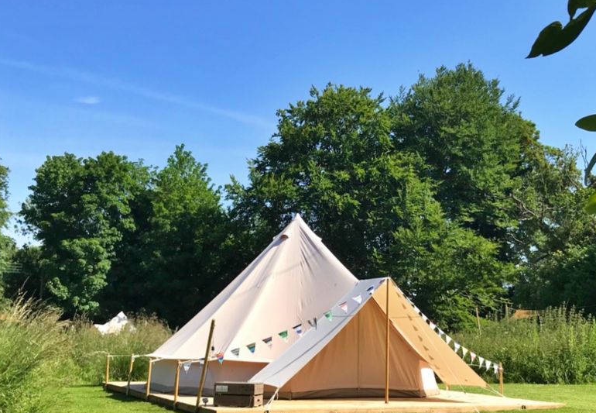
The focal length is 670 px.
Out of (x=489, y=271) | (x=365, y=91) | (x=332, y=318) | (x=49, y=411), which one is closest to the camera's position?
(x=49, y=411)

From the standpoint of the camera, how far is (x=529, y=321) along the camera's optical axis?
15285 millimetres

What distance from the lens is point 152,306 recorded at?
92.8ft

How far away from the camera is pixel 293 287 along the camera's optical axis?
10874 mm

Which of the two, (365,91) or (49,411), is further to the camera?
(365,91)

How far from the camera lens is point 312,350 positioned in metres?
8.86

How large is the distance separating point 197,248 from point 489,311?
11.7 meters

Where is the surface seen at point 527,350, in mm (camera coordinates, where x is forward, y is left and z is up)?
(13867, -4869, -3048)

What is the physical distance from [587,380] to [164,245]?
61.6ft

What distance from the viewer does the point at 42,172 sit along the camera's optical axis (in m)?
32.0

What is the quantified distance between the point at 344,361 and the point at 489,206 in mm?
19223

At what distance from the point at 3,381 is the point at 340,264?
6.18 m

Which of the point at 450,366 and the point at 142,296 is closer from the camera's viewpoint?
the point at 450,366

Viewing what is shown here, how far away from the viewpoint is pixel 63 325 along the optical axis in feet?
26.8

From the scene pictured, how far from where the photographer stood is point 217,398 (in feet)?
27.0

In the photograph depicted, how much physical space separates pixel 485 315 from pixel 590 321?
9.89 m

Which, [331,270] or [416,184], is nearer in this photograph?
[331,270]

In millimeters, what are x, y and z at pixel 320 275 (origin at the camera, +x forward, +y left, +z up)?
(10989, -366, -1133)

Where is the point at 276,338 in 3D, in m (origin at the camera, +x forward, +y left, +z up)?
(9.84, 0.31, -1.94)

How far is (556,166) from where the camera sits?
99.6 feet

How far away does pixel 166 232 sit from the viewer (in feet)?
92.6

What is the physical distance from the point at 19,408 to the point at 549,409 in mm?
6039

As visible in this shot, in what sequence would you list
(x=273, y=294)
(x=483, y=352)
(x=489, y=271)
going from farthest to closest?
(x=489, y=271)
(x=483, y=352)
(x=273, y=294)
